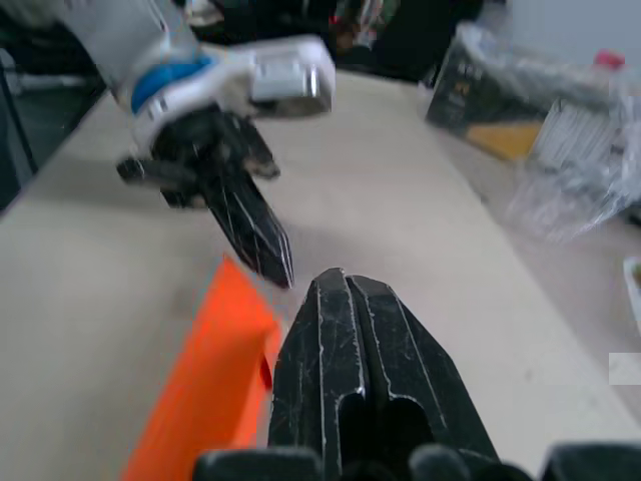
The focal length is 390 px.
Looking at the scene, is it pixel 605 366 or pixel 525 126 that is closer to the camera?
pixel 605 366

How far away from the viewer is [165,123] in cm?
20.6

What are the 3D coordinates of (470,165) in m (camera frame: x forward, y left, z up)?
(0.454, -0.174, 0.082)

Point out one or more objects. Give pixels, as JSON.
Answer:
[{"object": "paper", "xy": [205, 380]}]

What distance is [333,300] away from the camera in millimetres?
76

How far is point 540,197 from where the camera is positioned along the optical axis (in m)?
0.355

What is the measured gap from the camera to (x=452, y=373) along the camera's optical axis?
6.3 centimetres

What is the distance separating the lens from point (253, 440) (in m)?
0.157

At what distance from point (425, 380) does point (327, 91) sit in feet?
0.576

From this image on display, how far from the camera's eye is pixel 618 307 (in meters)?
0.302

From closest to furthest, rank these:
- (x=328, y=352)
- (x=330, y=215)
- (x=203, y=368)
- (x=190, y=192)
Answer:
(x=328, y=352) → (x=203, y=368) → (x=190, y=192) → (x=330, y=215)

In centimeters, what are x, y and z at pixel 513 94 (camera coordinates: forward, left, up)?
(45.3, -22.5, 16.6)

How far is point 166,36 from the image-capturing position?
219 millimetres

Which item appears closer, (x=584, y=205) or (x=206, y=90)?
(x=206, y=90)

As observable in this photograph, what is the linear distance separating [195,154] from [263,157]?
0.042m

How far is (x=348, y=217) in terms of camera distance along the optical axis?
30.3cm

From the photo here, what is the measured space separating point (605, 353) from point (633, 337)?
4.2cm

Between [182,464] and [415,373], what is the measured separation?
0.397ft
